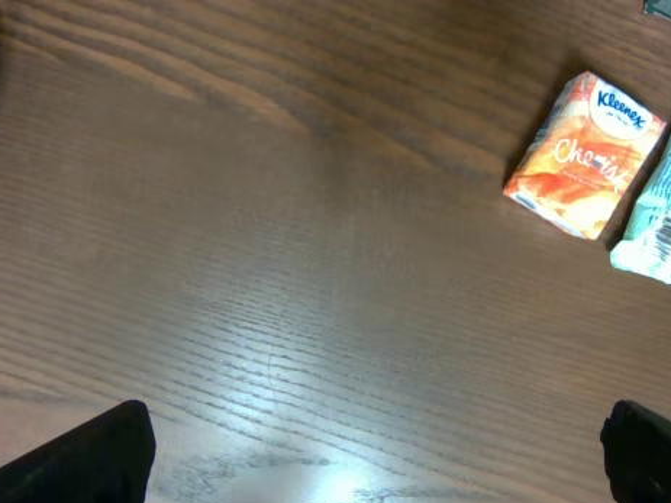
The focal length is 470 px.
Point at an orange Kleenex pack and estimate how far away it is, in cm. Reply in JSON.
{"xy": [600, 131], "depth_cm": 24.0}
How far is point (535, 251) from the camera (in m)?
0.28
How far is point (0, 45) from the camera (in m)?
0.25
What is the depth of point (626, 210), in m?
0.28
